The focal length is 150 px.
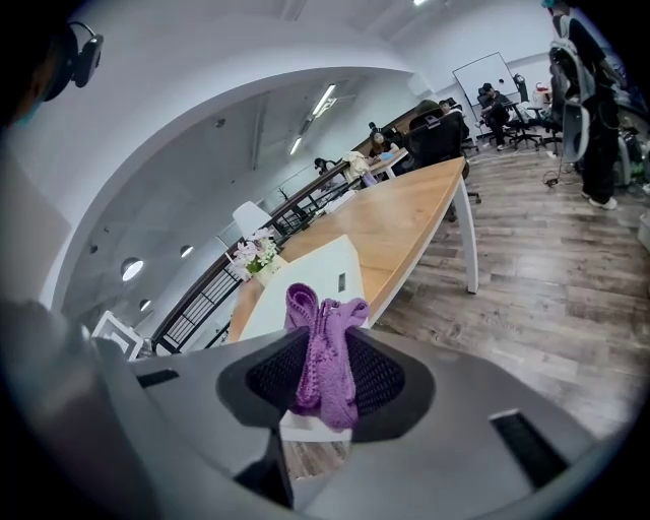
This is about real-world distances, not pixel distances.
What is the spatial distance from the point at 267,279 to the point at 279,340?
483mm

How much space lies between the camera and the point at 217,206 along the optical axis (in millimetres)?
4797

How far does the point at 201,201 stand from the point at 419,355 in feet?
21.38

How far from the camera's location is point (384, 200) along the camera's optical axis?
1.754ft

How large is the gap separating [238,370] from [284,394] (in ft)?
0.14

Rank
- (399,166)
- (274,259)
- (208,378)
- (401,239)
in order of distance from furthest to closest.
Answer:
(399,166), (274,259), (401,239), (208,378)

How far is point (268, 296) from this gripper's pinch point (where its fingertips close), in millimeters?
261

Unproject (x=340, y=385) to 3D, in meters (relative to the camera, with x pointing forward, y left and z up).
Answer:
(0.086, -0.009, -0.088)

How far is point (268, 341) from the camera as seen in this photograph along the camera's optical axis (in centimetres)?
8.1

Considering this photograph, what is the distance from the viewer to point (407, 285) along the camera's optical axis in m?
1.09

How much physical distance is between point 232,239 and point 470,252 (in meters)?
6.70

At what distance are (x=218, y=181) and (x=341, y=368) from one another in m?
6.52

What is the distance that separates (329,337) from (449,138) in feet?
4.70

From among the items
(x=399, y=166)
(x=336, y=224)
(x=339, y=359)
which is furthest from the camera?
(x=399, y=166)

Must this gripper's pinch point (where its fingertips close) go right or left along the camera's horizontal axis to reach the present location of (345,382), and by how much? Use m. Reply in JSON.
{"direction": "right", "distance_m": 0.020}

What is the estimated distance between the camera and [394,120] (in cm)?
313.1

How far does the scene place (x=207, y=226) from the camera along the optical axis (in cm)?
473.7

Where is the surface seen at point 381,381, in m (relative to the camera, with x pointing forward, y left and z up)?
(0.067, -0.029, -0.068)

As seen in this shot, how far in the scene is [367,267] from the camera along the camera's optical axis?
0.978 ft

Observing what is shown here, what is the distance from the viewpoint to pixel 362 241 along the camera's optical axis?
39.9 cm

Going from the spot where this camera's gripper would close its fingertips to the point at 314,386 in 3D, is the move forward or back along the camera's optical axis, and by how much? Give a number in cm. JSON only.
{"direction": "back", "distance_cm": 2.3}

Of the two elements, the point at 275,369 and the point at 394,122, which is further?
the point at 394,122

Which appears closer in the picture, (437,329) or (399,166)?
(437,329)

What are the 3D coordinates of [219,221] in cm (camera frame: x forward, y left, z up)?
(496.4, 400.0, 126.8)

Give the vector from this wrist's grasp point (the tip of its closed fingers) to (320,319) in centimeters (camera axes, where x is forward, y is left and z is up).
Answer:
(0.3, -0.2, 0.6)

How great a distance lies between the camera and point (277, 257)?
22.21 inches

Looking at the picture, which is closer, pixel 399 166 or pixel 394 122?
pixel 399 166
